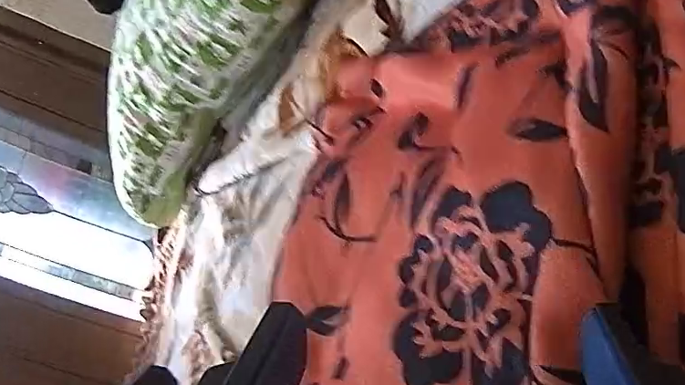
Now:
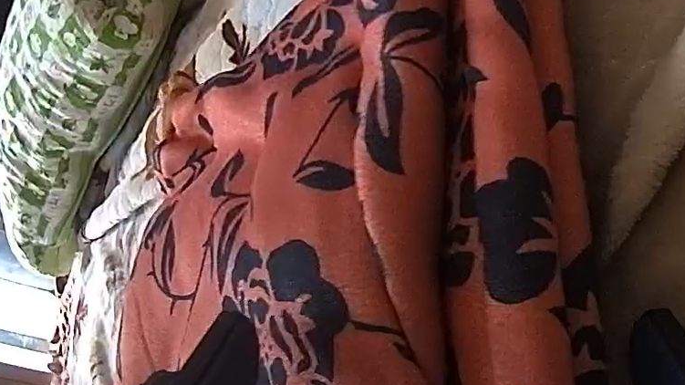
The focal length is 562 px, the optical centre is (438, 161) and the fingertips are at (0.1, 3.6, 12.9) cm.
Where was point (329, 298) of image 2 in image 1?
[542, 230]
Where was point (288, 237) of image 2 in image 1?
[505, 180]
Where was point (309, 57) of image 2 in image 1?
[503, 36]
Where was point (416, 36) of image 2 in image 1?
[618, 28]
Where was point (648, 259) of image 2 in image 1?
out of view
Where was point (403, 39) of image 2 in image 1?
[608, 29]
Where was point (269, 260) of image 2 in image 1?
[483, 199]
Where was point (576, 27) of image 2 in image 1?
out of view
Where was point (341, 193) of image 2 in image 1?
[554, 146]
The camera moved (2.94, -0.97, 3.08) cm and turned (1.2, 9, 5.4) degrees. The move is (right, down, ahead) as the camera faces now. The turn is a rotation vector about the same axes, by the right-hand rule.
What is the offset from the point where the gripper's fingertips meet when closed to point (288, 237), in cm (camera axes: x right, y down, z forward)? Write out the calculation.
Same point in image 1: (505, 180)
Lens distortion: small
Corrected for the turn = (505, 180) rotated by (-1.2, -9, -5.4) degrees = (419, 189)
Disparity in x = 419 − 288 = 131 px
Pixels from centre = 419 − 438 = -19 px
Depth = (focal length × move right − pixels from centre × move ahead) / disparity = (562 × 2.94 − (-19) × 3.08) / 131 = (1652.28 − (-58.52)) / 131 = 1710.8 / 131 = 13.1 cm
Right of the camera = (x − centre x) × depth / focal length = (288 − 438) × 13.1 / 562 = -3.5 cm
Down from the camera = (y − centre y) × depth / focal length = (237 − 161) × 13.1 / 562 = 1.8 cm
From the fingertips = (right, down, depth) − fingertips = (-3.5, 1.8, 13.1) − (0.1, 3.6, 12.9) = (-3.6, -1.8, 0.2) cm
Between the fingers? maybe
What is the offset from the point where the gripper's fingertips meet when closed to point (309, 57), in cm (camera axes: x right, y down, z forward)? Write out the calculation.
Same point in image 1: (503, 36)
Lens distortion: small
Corrected for the turn = (503, 36) rotated by (-1.2, -9, -5.4) degrees = (403, 47)
Disparity in x = 403 − 309 = 94 px
Pixels from centre = 403 − 438 = -35 px
Depth = (focal length × move right − pixels from centre × move ahead) / disparity = (562 × 2.94 − (-35) × 3.08) / 94 = (1652.28 − (-107.8)) / 94 = 1760.08 / 94 = 18.7 cm
Right of the camera ≈ -4.4 cm
Down from the camera ≈ -3.6 cm
From the fingertips = (right, down, depth) − fingertips = (-4.4, -3.6, 18.7) − (0.1, 3.6, 12.9) = (-4.5, -7.2, 5.8) cm
Between the fingers? no
